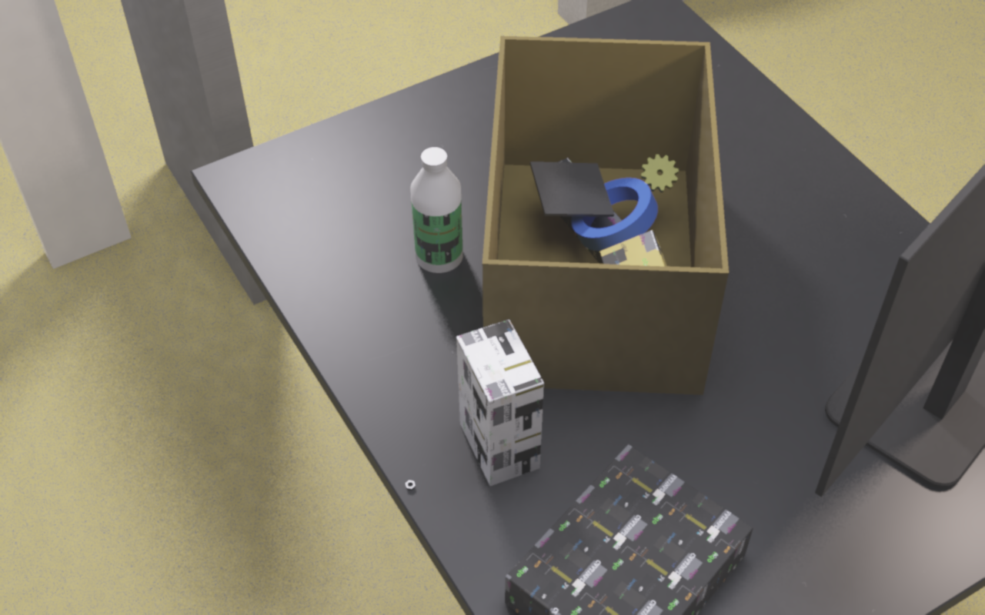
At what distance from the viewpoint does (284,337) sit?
2.717 metres

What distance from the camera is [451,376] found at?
1.548m

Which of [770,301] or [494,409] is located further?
[770,301]

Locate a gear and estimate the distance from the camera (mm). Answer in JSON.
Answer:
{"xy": [659, 179], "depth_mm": 1610}

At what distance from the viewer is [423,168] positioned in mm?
1541

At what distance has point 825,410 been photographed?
4.953 feet

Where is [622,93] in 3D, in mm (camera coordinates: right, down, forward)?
(167, -276, 1664)

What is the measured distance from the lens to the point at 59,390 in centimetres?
263.1

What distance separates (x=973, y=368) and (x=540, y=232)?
560mm

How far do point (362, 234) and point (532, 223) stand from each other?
22.5 cm

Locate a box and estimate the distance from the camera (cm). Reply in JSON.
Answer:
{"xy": [499, 401], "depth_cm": 133.0}

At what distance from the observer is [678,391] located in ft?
5.007

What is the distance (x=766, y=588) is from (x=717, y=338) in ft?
1.107

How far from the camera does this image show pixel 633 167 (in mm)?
1765

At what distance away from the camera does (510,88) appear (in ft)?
5.469

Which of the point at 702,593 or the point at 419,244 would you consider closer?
the point at 702,593

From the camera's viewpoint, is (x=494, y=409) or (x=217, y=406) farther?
(x=217, y=406)

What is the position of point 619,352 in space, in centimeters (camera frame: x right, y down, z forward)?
(14.5, 5.1, 147.4)

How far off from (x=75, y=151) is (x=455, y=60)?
1041 millimetres
